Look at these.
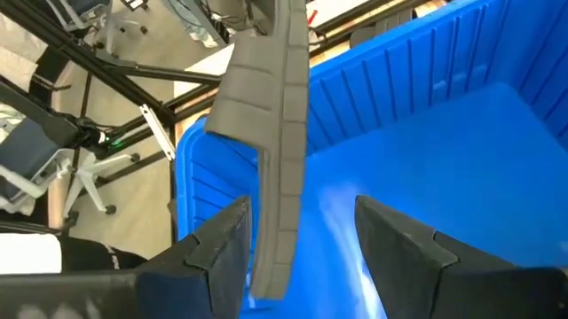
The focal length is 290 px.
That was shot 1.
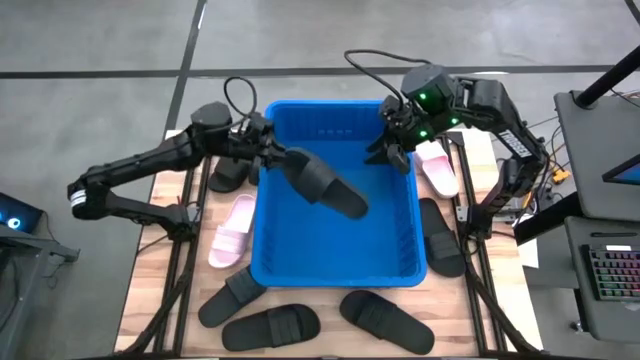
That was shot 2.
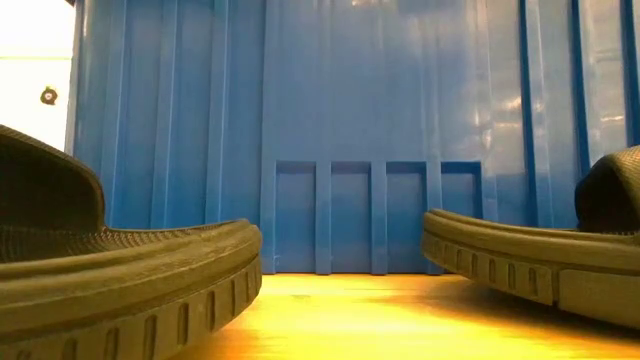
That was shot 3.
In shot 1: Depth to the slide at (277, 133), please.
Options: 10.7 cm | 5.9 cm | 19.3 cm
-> 19.3 cm
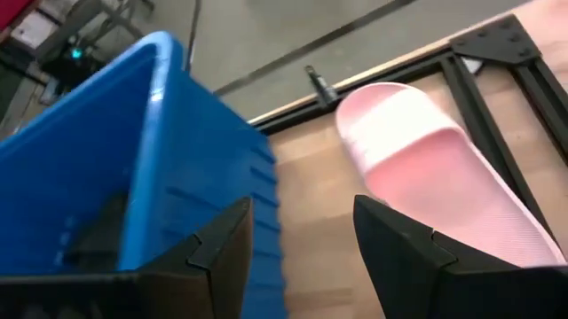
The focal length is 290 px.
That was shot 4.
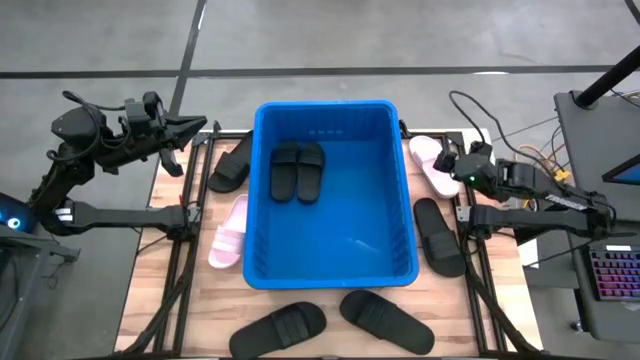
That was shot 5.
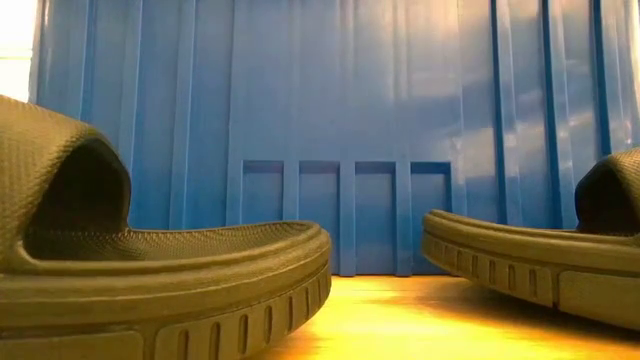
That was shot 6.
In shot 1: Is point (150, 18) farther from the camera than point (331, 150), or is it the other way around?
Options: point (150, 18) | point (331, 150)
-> point (150, 18)
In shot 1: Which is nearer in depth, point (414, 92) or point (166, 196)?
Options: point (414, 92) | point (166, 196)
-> point (414, 92)
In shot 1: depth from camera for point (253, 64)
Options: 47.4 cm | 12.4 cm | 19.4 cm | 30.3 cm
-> 19.4 cm
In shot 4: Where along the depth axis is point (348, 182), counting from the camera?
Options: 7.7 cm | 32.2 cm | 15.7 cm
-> 32.2 cm
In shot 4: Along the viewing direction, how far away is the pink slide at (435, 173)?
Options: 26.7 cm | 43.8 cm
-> 26.7 cm
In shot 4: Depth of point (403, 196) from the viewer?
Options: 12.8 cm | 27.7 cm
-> 27.7 cm
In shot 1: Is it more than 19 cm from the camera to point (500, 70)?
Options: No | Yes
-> Yes
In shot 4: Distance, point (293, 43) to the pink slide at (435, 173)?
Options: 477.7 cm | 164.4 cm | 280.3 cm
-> 164.4 cm
